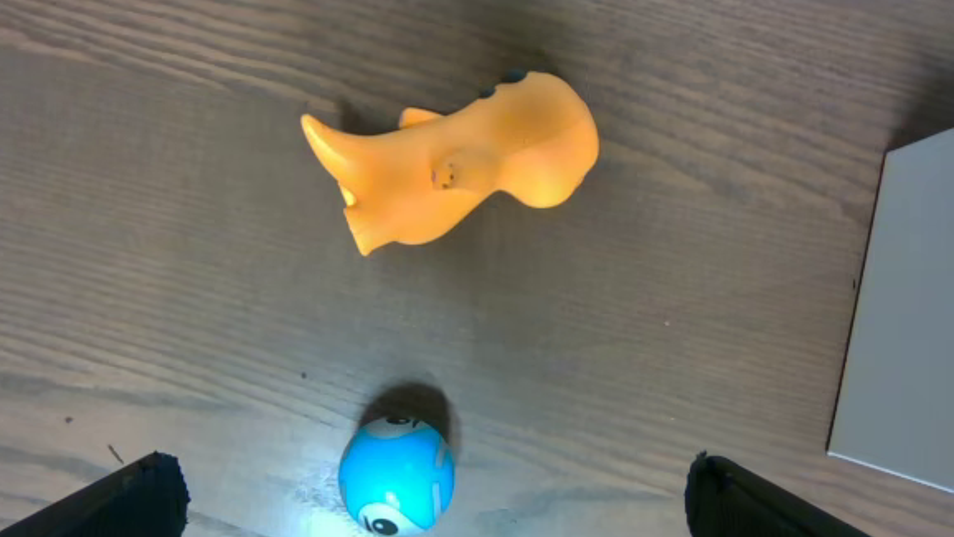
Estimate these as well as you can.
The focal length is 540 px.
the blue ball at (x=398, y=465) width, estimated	5.6 centimeters
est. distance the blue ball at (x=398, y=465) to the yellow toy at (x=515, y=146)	16.2 centimeters
